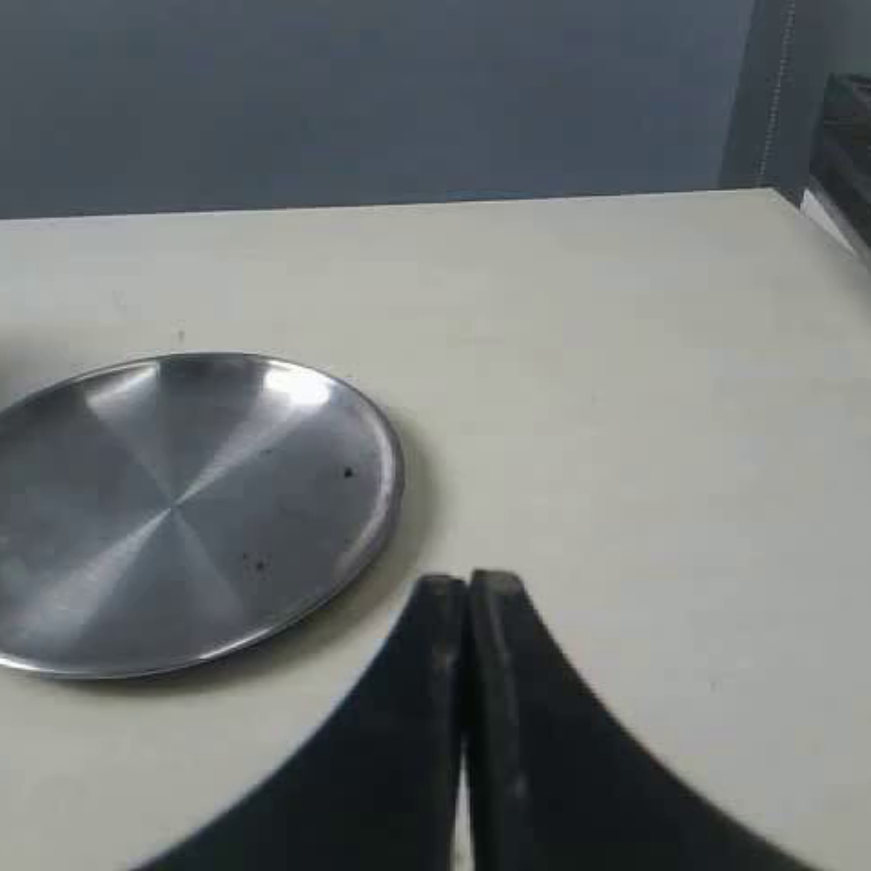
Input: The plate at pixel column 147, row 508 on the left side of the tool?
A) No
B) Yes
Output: B)
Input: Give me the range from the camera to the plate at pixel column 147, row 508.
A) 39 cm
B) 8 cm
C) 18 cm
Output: A)
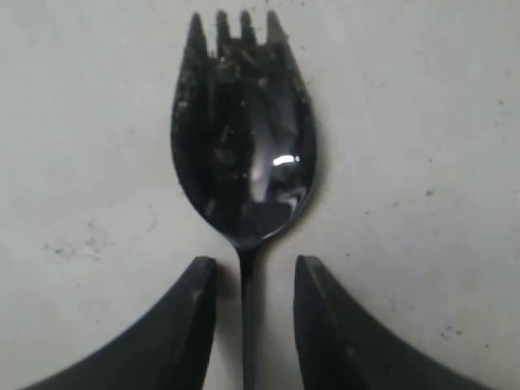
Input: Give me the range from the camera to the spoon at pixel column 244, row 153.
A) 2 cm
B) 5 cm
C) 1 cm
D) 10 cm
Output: D)
